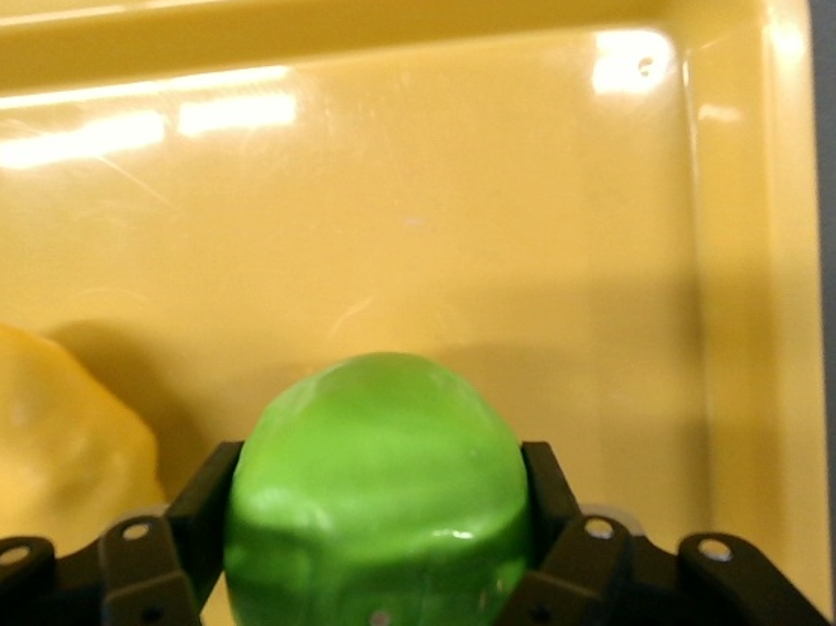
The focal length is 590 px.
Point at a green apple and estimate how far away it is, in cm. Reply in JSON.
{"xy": [377, 489], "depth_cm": 11.0}
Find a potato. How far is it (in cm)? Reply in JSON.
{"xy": [17, 432], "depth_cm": 15.9}
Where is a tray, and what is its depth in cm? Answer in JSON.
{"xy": [422, 205], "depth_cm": 20.6}
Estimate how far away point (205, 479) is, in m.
0.134
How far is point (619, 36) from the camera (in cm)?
20.1
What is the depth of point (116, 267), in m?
0.209
